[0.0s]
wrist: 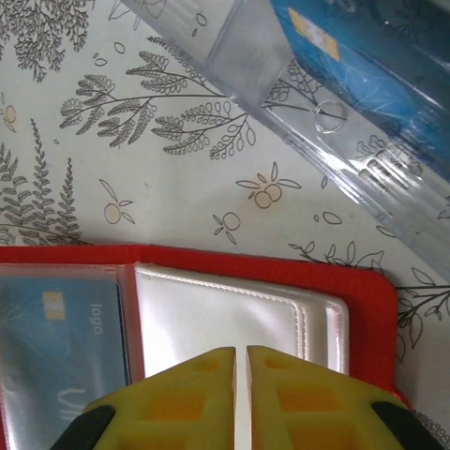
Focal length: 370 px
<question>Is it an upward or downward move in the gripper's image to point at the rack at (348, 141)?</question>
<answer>Nudge it up.</answer>
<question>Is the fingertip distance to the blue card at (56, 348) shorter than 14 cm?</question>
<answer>yep</answer>
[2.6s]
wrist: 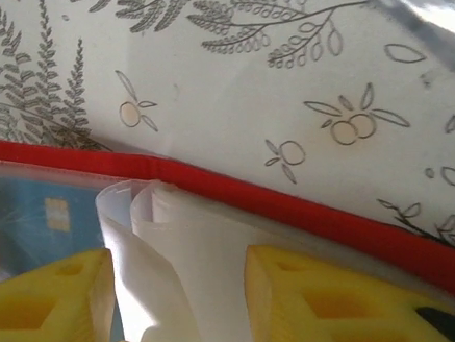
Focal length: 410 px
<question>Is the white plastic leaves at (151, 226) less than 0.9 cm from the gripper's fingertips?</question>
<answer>nope</answer>
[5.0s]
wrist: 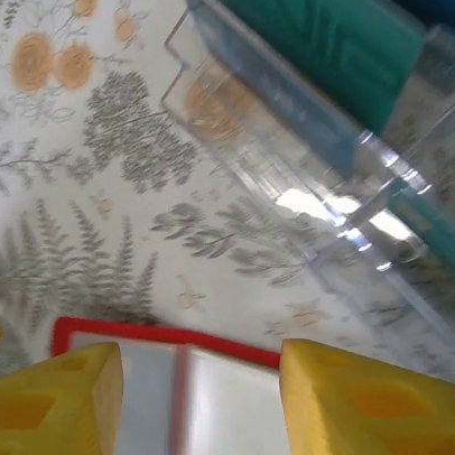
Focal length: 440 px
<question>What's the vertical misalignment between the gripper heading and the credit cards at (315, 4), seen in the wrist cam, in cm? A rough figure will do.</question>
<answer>Jog 7 cm up.</answer>
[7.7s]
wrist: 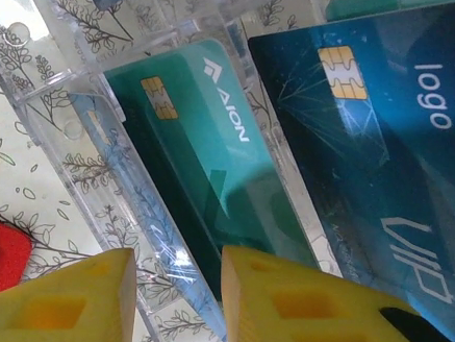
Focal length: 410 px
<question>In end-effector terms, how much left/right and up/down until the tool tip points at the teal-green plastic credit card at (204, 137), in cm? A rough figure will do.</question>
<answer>Correction is 1 cm right and 3 cm up.</answer>
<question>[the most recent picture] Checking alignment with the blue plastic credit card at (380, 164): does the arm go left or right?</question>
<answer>The blue plastic credit card at (380, 164)? right.</answer>
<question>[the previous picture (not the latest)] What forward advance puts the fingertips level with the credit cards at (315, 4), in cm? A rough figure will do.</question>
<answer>About 6 cm along the axis.</answer>
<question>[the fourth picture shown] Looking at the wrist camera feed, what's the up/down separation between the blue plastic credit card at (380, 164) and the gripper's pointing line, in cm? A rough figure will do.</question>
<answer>Around 3 cm up, I think.</answer>
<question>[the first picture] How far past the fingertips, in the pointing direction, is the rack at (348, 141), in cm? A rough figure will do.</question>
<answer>About 2 cm, forward only.</answer>
